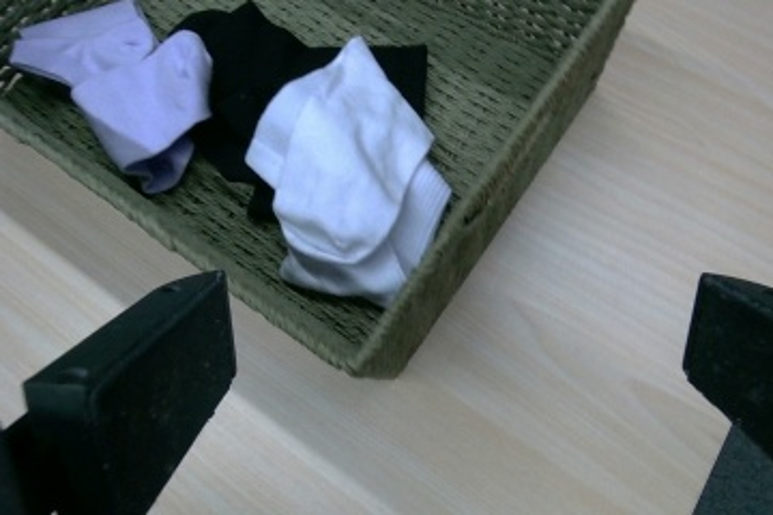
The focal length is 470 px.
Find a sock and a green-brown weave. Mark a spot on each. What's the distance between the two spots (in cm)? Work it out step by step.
Sock: at (142, 101), depth: about 31.3 cm
Green-brown weave: at (518, 50), depth: about 34.5 cm
Offset across the image: about 26.5 cm
Depth offset = 34.5 - 31.3 = 3.2 cm
Distance = sqrt(offset across the image^2 + depth offset^2) = sqrt(26.5^2 + 3.2^2) = 26.7 cm
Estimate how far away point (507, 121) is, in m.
0.329
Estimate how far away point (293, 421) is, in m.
0.281
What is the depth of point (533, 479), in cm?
26.5
